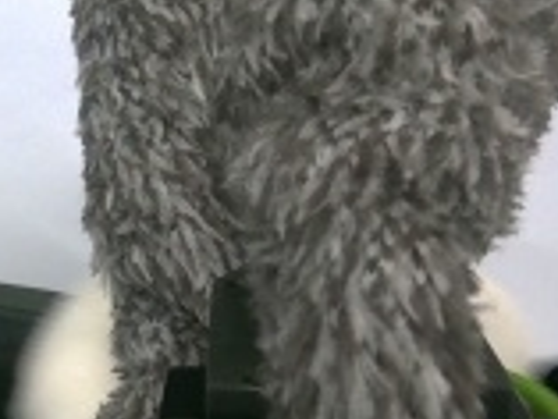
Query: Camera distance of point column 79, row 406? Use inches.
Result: 7.3 inches.
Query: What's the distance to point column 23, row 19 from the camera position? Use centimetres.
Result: 37.6 centimetres.
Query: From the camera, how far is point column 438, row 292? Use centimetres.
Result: 7.2 centimetres.
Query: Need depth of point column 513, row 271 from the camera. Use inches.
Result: 10.5 inches.
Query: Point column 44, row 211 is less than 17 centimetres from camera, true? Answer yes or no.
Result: No.
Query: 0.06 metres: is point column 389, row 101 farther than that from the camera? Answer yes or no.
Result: Yes.
